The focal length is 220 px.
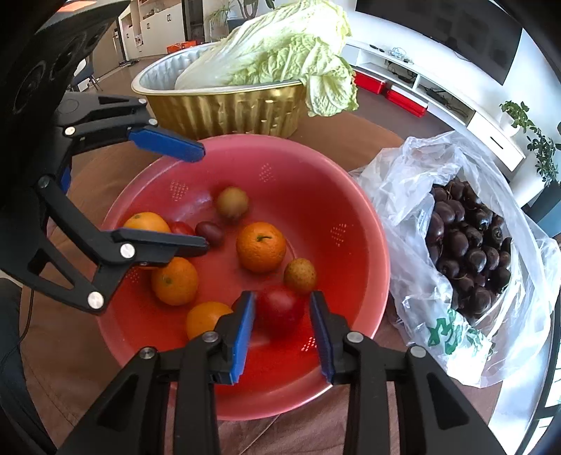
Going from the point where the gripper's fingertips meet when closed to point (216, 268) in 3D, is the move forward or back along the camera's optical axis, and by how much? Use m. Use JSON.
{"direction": "forward", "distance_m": 0.039}

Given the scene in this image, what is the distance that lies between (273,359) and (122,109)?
0.194 meters

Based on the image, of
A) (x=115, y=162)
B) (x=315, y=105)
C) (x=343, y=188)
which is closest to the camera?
(x=343, y=188)

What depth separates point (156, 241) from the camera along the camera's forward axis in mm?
93

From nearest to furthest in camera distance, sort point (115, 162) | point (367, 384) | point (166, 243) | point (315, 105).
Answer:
point (367, 384), point (166, 243), point (315, 105), point (115, 162)

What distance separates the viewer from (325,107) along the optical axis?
164mm

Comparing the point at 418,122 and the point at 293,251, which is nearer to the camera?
the point at 293,251

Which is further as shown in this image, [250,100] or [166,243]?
[250,100]

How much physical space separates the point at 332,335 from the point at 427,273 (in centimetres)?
7.6

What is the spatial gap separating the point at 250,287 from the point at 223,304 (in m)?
0.035

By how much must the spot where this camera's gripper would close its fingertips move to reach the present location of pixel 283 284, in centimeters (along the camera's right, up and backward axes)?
(0.0, 0.6, -2.8)

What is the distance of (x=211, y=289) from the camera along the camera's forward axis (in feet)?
0.526

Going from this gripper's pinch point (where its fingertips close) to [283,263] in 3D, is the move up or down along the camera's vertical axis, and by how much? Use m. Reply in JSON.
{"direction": "up", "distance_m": 0.020}

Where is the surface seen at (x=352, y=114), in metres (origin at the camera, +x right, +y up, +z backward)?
(0.119, 0.216, -0.301)

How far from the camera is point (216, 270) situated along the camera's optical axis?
6.60 inches

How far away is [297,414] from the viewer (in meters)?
0.120

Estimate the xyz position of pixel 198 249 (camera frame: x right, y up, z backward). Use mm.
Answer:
(-47, -4, -116)

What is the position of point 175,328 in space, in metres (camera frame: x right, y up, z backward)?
(-0.076, -0.061, -0.132)

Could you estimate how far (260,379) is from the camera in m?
0.098

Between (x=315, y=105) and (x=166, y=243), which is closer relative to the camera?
(x=166, y=243)

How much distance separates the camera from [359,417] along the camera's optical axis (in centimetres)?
4.1

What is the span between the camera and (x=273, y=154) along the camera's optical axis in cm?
16.2

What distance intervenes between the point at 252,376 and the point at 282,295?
0.053m

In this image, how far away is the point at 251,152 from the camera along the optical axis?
6.42 inches

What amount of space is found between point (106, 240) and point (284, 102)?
0.626 feet

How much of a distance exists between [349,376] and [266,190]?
0.155 meters

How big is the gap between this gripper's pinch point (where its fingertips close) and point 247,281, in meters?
0.046
